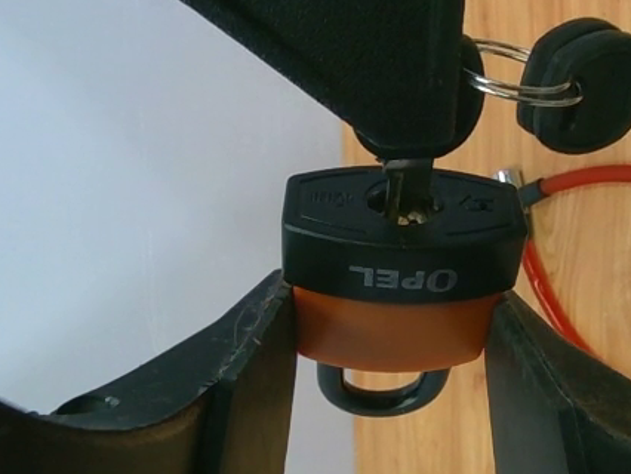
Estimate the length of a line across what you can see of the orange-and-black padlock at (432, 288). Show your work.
Real size ≈ 4.4 cm
Edge pixels: (292, 288), (510, 288)
Size in the image = 510 - 292 = 218 px
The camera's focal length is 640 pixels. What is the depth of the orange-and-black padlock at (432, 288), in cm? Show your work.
Distance from the camera = focal length * real size / size in the image = 640 * 4.4 / 218 = 12.9 cm
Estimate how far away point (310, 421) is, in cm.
78.3
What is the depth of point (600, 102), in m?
0.12
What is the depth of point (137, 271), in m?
0.66
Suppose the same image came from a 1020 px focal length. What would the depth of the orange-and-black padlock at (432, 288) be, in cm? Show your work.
Distance from the camera = focal length * real size / size in the image = 1020 * 4.4 / 218 = 20.6 cm
